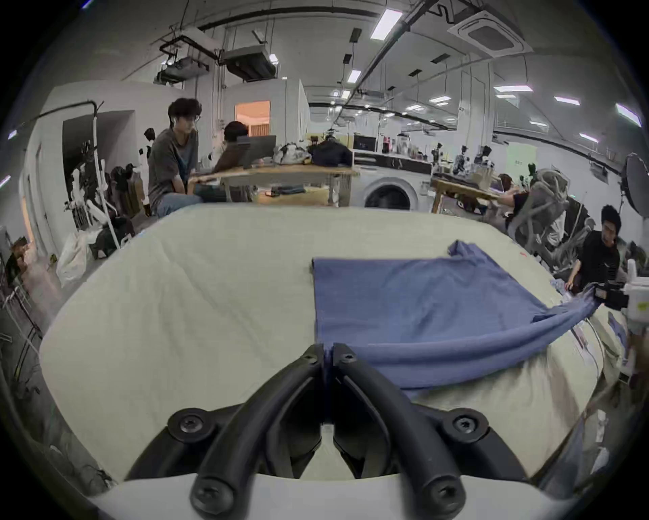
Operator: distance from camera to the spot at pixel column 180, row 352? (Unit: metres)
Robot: approximately 0.242 m
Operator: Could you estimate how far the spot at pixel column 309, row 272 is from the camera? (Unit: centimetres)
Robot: approximately 46.1 cm
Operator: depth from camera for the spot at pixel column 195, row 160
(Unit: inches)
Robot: approximately 44.5 in
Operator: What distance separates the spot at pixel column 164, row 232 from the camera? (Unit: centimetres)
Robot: approximately 62.5 cm
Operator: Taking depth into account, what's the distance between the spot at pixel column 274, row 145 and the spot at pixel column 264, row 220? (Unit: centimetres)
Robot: approximately 86.1 cm
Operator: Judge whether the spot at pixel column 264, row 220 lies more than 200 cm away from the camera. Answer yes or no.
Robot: no
